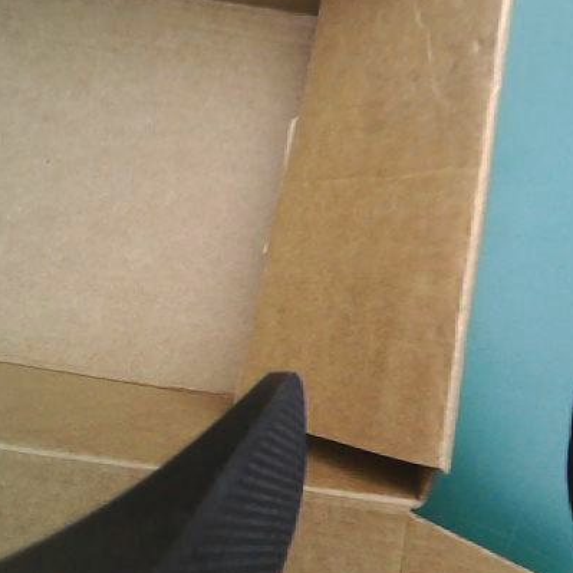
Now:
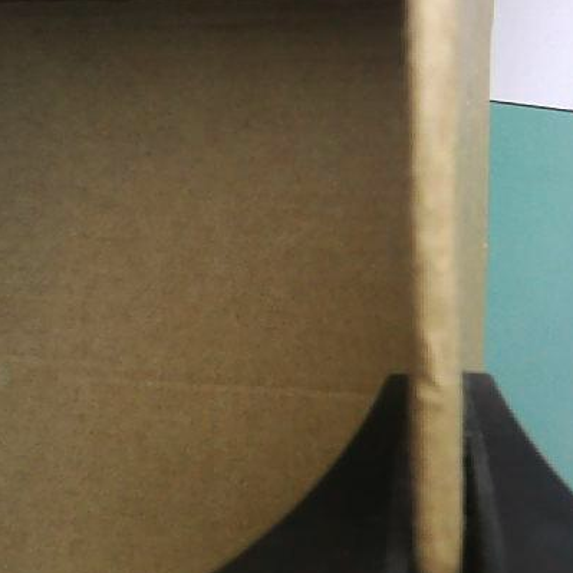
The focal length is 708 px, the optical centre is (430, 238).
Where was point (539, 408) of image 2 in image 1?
[527, 121]
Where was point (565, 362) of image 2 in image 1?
[565, 64]
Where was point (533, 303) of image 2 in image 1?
out of view
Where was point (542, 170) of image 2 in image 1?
out of view
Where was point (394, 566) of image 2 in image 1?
on the gripper
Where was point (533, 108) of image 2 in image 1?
out of view
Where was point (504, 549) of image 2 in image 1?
on the gripper
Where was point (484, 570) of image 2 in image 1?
on the gripper
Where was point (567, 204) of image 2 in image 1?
out of view
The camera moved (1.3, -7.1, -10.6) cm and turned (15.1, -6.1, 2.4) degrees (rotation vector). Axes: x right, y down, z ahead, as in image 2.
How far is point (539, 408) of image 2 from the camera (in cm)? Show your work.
Same point in image 1: (527, 121)
Lens distortion: small
With the camera's turn undone = (527, 121) rotated by (-15.1, 6.1, -2.4) degrees = (603, 303)
Shift in y = 303 - 408 = -105 px
Pixels from centre = 303 - 238 = 65 px
Depth = (focal length * move down - pixels from centre * move ahead) / shift = (708 * (-7.1) - 65 * (-10.6)) / (-105) = (-5026.8 - (-689)) / (-105) = -4337.8 / (-105) = 41.3 cm
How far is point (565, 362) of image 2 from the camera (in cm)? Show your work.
Same point in image 1: (565, 64)
Lens distortion: small
With the camera's turn undone = (565, 64) rotated by (-15.1, 6.1, -2.4) degrees = (636, 245)
Shift in y = 245 - 362 = -117 px
Pixels from centre = 245 - 238 = 7 px
Depth = (focal length * move down - pixels from centre * move ahead) / shift = (708 * (-7.1) - 7 * (-10.6)) / (-117) = (-5026.8 - (-74.2)) / (-117) = -4952.6 / (-117) = 42.3 cm
